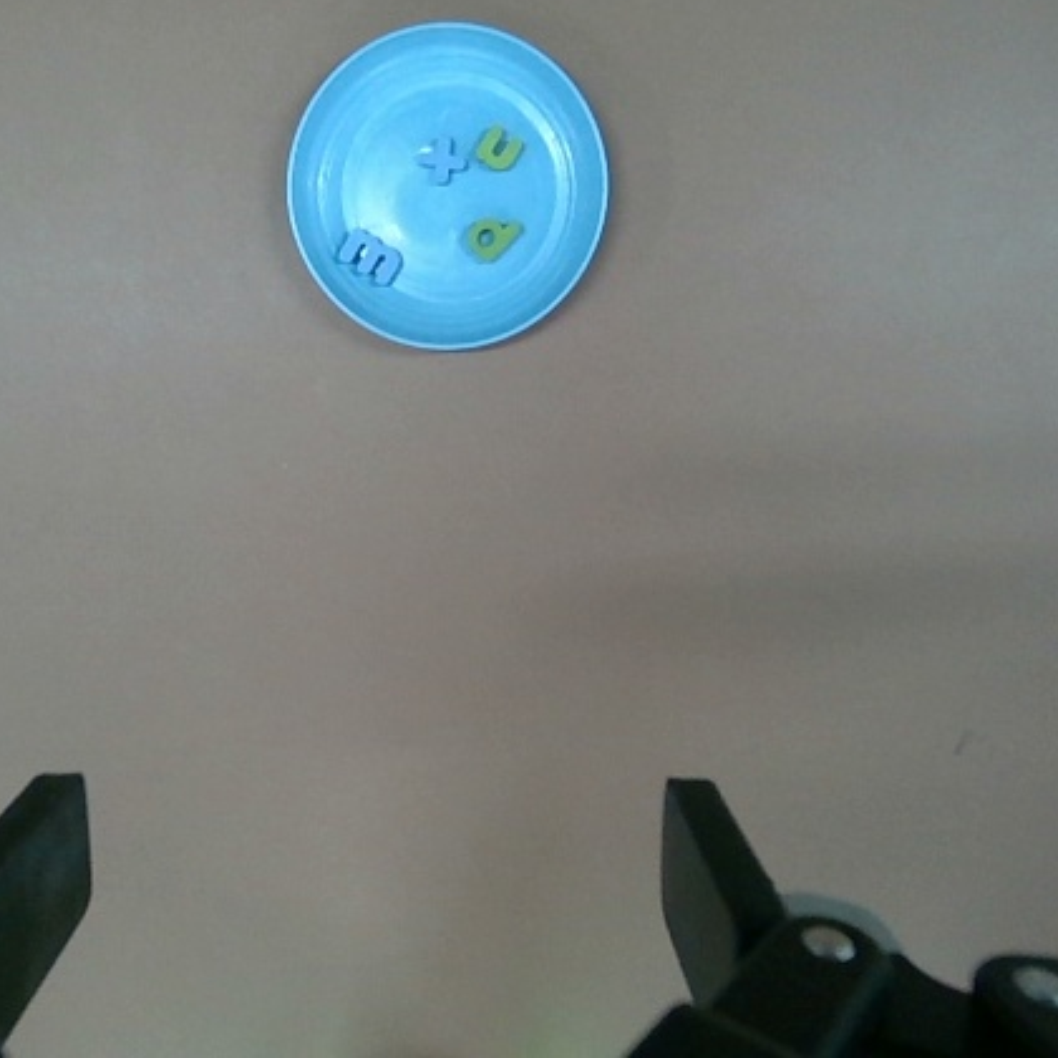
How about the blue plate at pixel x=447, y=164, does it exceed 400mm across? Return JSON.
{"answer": false}
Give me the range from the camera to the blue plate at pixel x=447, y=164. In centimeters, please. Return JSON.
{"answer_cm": 62.2}
